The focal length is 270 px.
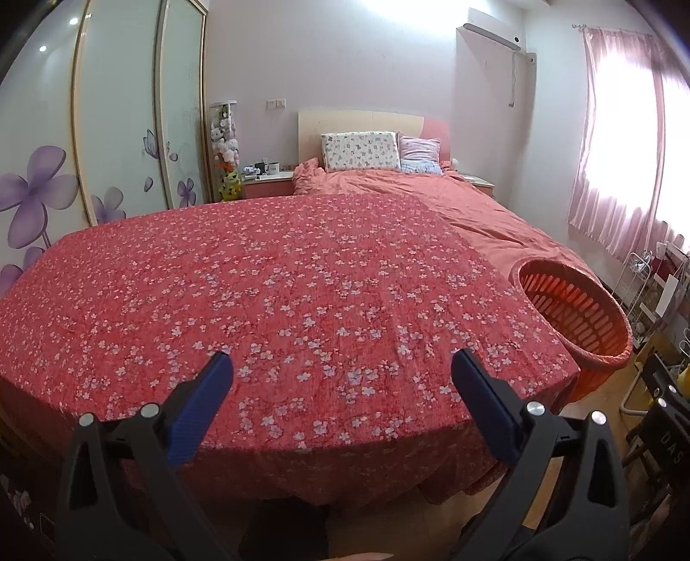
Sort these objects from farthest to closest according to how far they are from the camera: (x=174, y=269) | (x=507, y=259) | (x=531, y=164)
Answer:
(x=531, y=164), (x=507, y=259), (x=174, y=269)

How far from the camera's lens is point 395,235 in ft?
1.40

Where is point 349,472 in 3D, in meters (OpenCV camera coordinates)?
(0.005, 0.154, 0.175)

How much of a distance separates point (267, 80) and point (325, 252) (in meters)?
2.27

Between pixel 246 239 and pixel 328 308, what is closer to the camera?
pixel 328 308

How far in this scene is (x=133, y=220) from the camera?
20.31 inches

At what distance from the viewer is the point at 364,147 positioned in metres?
1.99

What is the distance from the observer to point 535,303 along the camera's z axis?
446 millimetres

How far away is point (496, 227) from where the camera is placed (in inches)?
46.39

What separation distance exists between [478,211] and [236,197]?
1.91 meters

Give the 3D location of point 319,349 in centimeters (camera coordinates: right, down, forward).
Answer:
(-2.1, 5.8, 22.5)

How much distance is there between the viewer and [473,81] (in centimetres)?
189.3

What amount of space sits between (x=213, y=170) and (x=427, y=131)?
2003 millimetres

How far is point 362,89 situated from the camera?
189.9cm

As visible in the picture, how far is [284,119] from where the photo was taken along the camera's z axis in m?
1.96

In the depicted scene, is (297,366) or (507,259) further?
(507,259)

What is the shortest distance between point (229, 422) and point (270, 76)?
250.1cm
